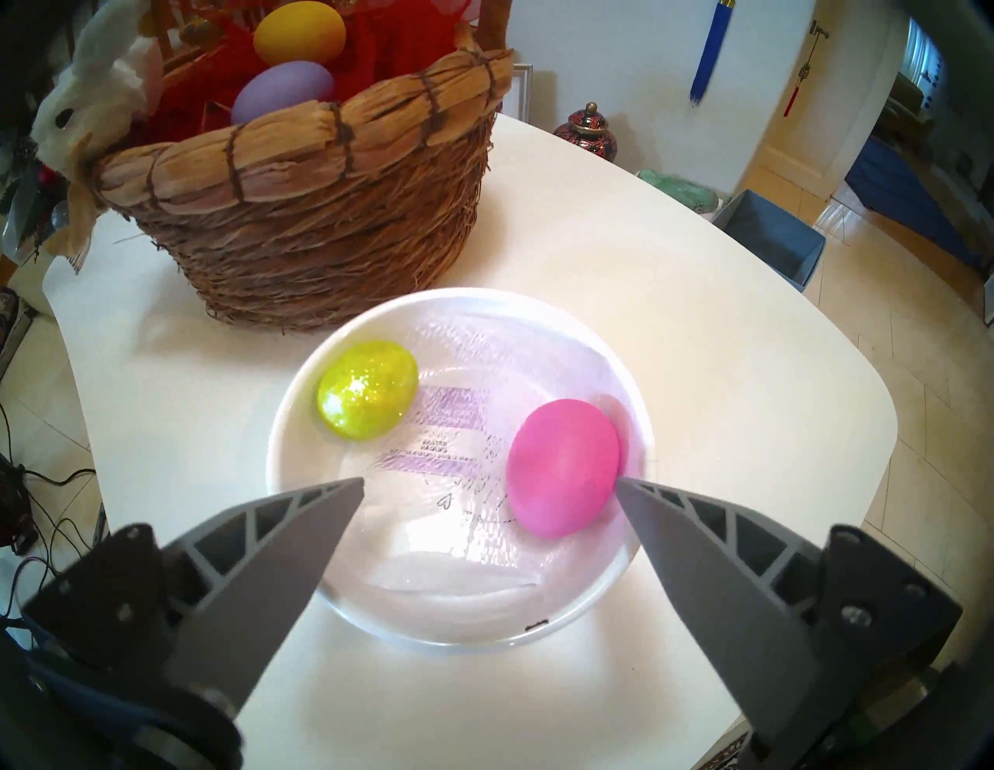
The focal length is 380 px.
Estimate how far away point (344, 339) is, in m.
0.153
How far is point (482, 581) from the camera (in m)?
0.138
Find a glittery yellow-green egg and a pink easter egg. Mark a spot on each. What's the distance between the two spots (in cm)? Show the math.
Glittery yellow-green egg: at (369, 390), depth ≈ 14.1 cm
Pink easter egg: at (563, 466), depth ≈ 12.9 cm
Offset across the image ≈ 7.5 cm
Depth offset = 14.1 − 12.9 = 1.2 cm
Total distance = √(offset across the image² + depth offset²) = √(7.5² + 1.2²) = 7.6 cm
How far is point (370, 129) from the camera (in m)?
0.127
